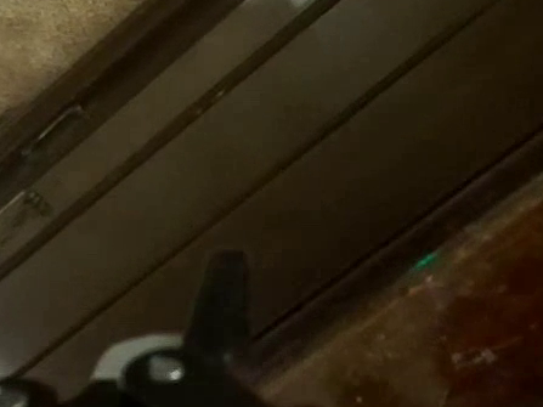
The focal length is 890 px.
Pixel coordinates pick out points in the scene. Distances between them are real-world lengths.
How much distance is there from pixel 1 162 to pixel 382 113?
0.741 m

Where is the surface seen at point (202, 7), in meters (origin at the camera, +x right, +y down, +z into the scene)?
(-0.064, -0.182, 0.828)

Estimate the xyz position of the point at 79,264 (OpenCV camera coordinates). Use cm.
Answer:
(-9.3, 2.9, 44.2)

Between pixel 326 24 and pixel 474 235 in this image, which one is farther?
pixel 326 24

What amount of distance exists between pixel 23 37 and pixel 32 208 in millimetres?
421

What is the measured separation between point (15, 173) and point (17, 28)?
22.2cm

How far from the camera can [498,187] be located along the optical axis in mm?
193

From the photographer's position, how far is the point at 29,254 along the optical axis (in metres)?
0.541

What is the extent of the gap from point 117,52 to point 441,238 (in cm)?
74.0

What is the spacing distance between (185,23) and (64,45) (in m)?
0.249

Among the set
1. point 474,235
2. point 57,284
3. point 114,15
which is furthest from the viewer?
point 114,15

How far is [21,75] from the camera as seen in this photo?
1040 mm

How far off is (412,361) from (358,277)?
0.91 inches

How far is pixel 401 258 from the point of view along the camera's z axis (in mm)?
202

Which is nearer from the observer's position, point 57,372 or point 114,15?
point 57,372

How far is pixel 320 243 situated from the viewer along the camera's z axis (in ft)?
0.813

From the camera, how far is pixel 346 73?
0.369 meters

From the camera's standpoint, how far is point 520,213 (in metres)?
0.185

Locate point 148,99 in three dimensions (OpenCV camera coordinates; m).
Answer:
(-0.089, -0.077, 0.657)

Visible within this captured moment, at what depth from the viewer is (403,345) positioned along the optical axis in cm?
20.1

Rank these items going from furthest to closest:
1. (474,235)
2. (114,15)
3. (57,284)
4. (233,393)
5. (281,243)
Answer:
(114,15) > (57,284) > (281,243) > (474,235) > (233,393)

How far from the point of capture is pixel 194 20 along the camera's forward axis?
2.702ft
